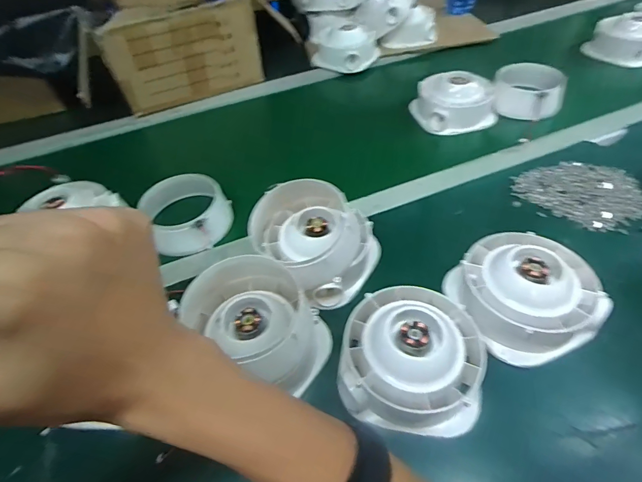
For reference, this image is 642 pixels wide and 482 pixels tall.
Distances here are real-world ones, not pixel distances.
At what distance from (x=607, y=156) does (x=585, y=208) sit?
0.237 metres

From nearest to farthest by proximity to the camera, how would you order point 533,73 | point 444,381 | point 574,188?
point 444,381, point 574,188, point 533,73

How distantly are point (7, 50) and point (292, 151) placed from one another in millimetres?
567

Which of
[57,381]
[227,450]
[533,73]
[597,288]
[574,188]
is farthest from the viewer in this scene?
[533,73]

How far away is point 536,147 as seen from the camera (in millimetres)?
621

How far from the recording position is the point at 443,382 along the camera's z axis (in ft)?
1.105

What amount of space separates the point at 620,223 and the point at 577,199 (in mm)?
57

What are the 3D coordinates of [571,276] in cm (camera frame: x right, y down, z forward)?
(25.8, 3.6, 39.0)

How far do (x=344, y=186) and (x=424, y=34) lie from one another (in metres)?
0.429

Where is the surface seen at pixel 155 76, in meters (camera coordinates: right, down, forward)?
(-0.320, -0.319, 0.721)

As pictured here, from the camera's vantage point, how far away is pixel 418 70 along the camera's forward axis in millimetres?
945

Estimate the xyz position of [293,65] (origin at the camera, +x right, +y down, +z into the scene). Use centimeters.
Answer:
(-6.4, -41.0, 87.6)

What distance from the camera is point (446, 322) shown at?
1.189 ft

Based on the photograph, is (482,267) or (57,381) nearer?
(57,381)

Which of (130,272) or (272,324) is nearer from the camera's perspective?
(130,272)

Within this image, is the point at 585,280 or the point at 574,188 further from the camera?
the point at 574,188

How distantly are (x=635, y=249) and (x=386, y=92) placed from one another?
0.673 meters

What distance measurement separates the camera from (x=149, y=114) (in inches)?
30.47

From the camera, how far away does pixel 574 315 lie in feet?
1.237

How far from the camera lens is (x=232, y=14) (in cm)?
72.3

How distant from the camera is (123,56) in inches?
26.16

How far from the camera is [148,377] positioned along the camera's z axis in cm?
15.9

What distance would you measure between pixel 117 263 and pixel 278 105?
0.767 m
